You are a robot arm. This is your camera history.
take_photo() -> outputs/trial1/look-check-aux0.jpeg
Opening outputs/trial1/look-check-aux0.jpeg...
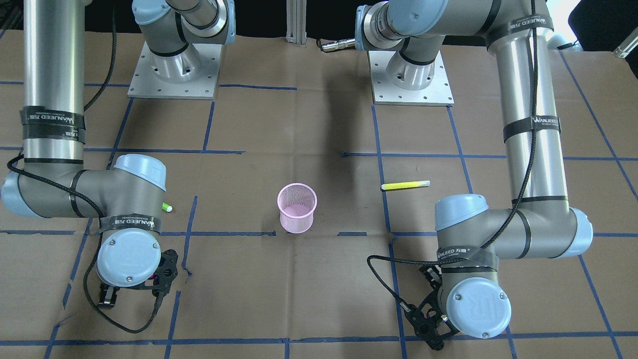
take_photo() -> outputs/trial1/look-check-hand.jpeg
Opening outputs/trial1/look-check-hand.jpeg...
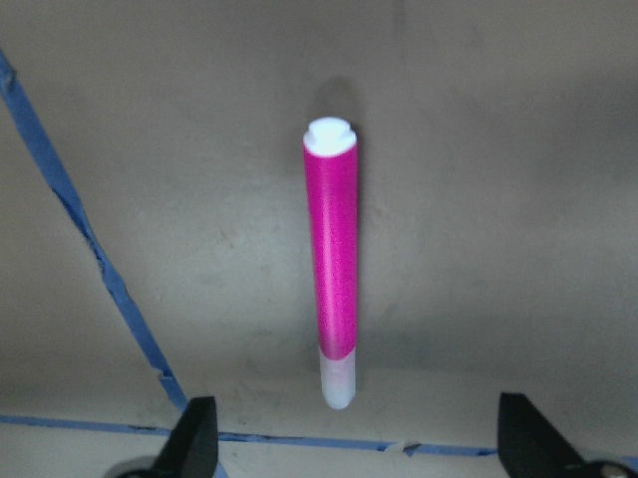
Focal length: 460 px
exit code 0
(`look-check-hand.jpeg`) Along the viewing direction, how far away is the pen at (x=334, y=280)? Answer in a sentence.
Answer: The pen at (x=334, y=280) has a depth from the camera of 0.160 m.
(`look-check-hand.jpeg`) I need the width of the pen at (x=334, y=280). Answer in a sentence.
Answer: The pen at (x=334, y=280) is roughly 0.015 m across.
